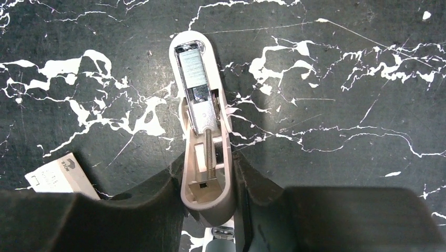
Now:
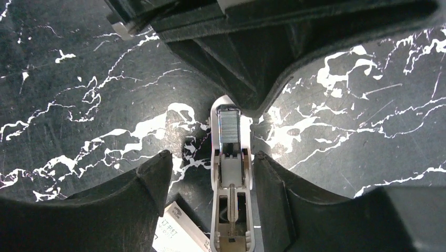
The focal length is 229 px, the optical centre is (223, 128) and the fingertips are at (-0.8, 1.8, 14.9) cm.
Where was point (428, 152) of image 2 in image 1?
[338, 176]
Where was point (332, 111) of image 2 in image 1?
[256, 106]
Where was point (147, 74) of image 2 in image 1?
[66, 7]
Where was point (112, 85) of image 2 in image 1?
[24, 8]
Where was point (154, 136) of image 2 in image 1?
[64, 80]
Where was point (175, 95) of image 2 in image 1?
[94, 41]
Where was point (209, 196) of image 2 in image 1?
[110, 157]
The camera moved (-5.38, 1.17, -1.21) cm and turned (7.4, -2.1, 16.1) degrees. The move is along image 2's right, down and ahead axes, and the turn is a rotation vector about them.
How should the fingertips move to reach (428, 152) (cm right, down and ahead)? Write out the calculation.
Match in image 1: (338, 176)
Lens distortion: small
With the camera's turn undone = (338, 176) rotated by (-7.4, 2.1, -16.1) degrees = (365, 172)
Shift in x = 365 − 428 = -63 px
Pixels from centre = 365 − 223 = 142 px
Depth = (focal length × move right − pixels from centre × move ahead) ÷ shift = (229 × (-5.38) − 142 × (-1.21)) ÷ (-63) = (-1232.02 − (-171.82)) ÷ (-63) = -1060.2 ÷ (-63) = 16.8 cm
Right of the camera ≈ 15.3 cm
Down from the camera ≈ 1.8 cm
From the fingertips = (right, down, depth) − fingertips = (15.3, 1.8, 16.8) − (-0.8, 1.8, 14.9) = (16.1, 0.0, 1.9) cm
Would the fingertips close on that exact spot? no
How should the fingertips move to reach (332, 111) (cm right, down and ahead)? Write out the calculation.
Match in image 1: (256, 106)
Lens distortion: small
With the camera's turn undone = (256, 106) rotated by (-7.4, 2.1, -16.1) degrees = (261, 126)
Shift in x = 261 − 332 = -71 px
Pixels from centre = 261 − 223 = 38 px
Depth = (focal length × move right − pixels from centre × move ahead) ÷ shift = (229 × (-5.38) − 38 × (-1.21)) ÷ (-71) = (-1232.02 − (-45.98)) ÷ (-71) = -1186.04 ÷ (-71) = 16.7 cm
Right of the camera = (x − centre x) × depth ÷ focal length = (332 − 223) × 16.7 ÷ 229 = 7.9 cm
Down from the camera = (y − centre y) × depth ÷ focal length = (111 − 128) × 16.7 ÷ 229 = -1.2 cm
From the fingertips = (right, down, depth) − fingertips = (7.9, -1.2, 16.7) − (-0.8, 1.8, 14.9) = (8.7, -3.0, 1.8) cm
Would the fingertips close on that exact spot? no
